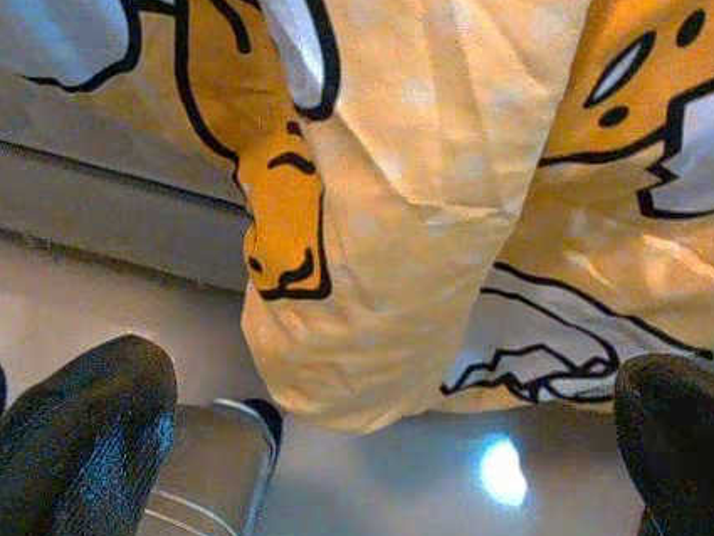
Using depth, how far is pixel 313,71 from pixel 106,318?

21.2 inches.

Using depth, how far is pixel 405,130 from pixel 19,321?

23.5 inches.

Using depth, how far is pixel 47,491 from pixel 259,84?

10.0 inches.

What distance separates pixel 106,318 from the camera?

27.5 inches.

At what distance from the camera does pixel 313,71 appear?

9.2 inches.

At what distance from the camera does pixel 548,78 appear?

8.2 inches.

